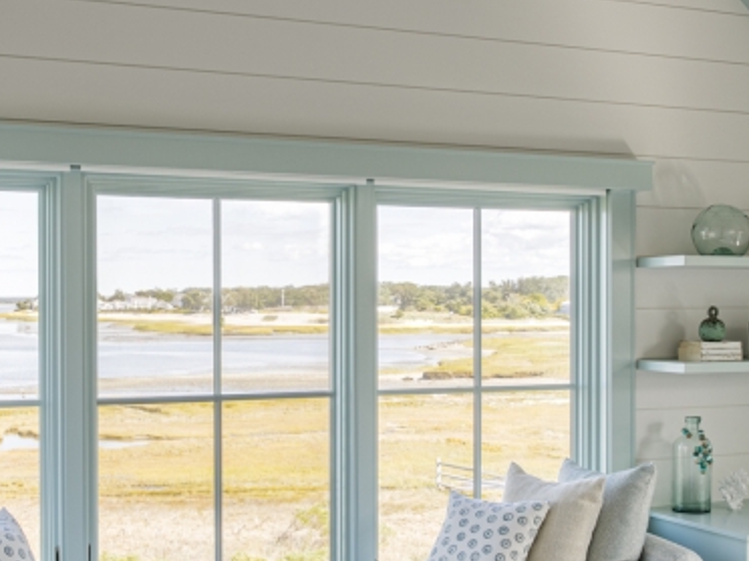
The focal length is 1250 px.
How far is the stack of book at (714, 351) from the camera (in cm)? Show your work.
Edge pixels: (678, 351), (743, 351)
Actual size ~ 22.2 cm
Size in the image = 743 - 678 = 65 px
Depth = focal length * actual size / size in the image = 1250 * 22.2 / 65 = 426.9 cm
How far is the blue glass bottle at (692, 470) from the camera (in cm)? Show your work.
Edge pixels: (694, 416), (691, 513)
Actual size ~ 33.2 cm
Size in the image = sqrt((694 - 691)**2 + (513 - 416)**2) = 97 px
Depth = focal length * actual size / size in the image = 1250 * 33.2 / 97 = 427.8 cm
